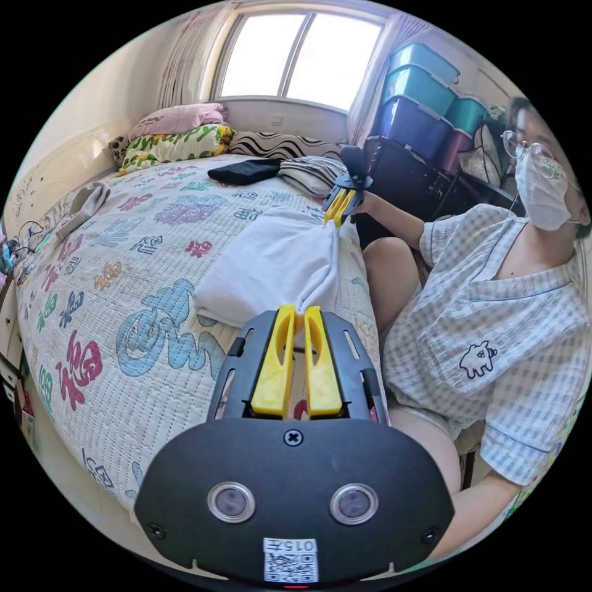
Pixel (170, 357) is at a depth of 17.4 cm.
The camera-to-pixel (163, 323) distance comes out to 19.8 cm.
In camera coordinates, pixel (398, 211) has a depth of 41.1 cm.
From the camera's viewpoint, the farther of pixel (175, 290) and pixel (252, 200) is pixel (252, 200).
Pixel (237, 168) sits 55.0 cm from the camera.
